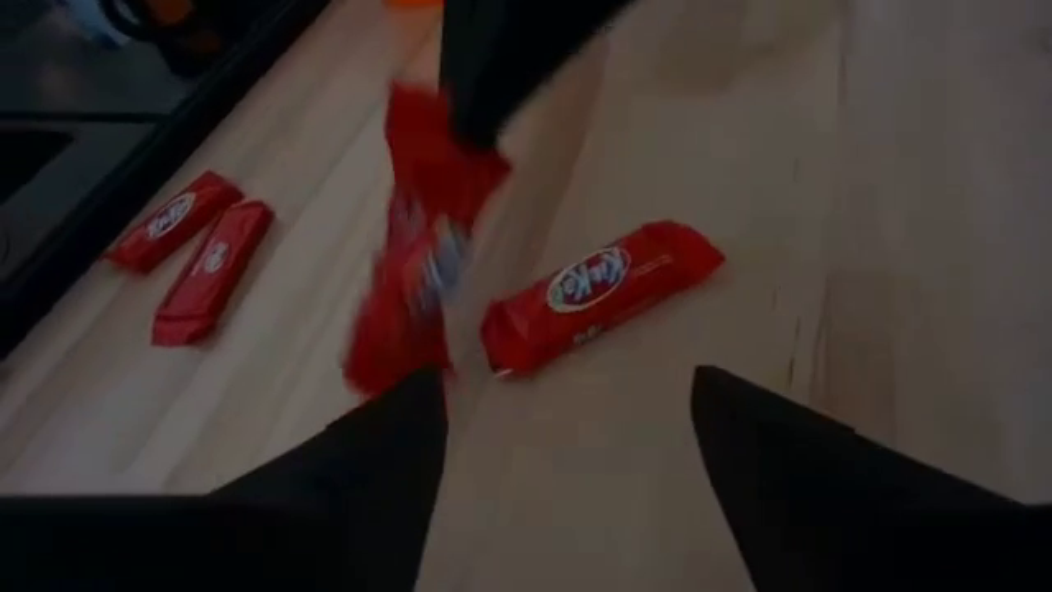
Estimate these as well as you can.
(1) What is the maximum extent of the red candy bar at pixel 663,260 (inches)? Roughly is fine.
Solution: 4
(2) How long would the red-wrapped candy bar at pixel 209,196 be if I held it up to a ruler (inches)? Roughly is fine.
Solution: 3
